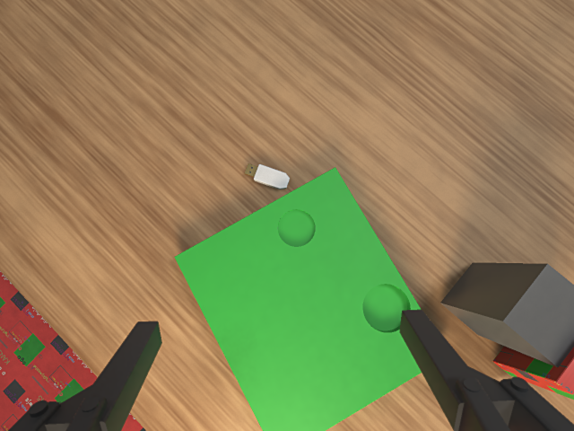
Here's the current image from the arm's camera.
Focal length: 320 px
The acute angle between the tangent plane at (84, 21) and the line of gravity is 90°.
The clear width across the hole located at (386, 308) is 0.047m.
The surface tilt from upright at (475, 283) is 0°.
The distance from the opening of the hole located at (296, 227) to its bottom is 0.004m.
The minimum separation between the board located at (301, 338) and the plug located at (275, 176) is 0.009m.
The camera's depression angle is 82°.
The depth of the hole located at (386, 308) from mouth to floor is 0.009m.
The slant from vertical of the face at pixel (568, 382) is 75°.
